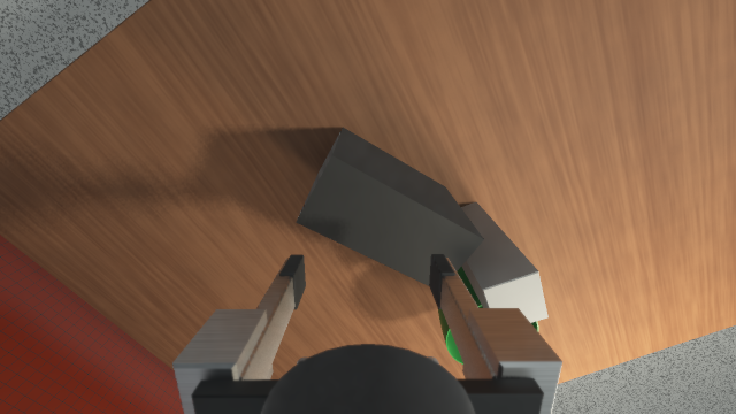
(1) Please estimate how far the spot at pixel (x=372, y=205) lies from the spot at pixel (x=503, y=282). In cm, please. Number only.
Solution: 11.9
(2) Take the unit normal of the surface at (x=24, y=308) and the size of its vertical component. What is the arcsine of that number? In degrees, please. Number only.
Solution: 0
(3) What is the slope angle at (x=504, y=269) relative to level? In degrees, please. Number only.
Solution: 90
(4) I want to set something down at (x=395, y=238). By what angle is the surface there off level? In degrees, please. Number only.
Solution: 0
